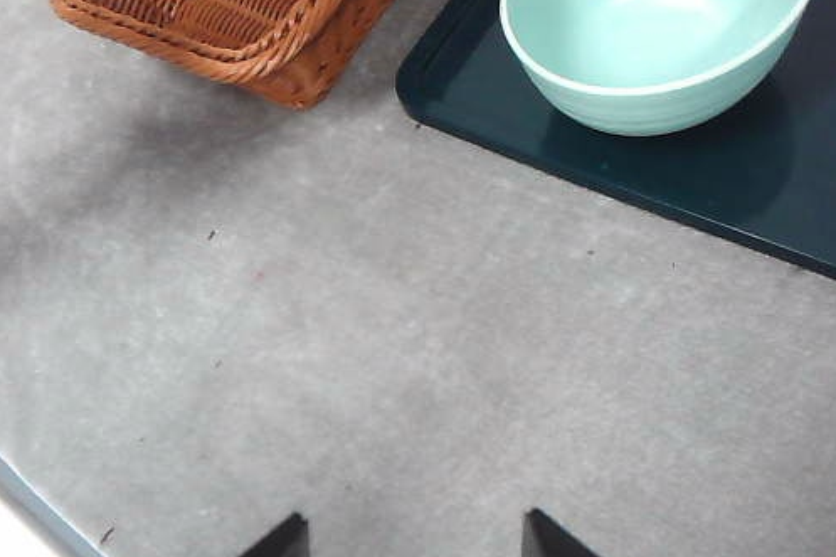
Question: To put the black tray at (814, 175) where the bowl at (643, 44) is, should it go right or left in the photo?
Answer: Left

Question: The bowl at (643, 44) is the goal: which vertical direction on screen gets the black tray at (814, 175) there?
Answer: Up

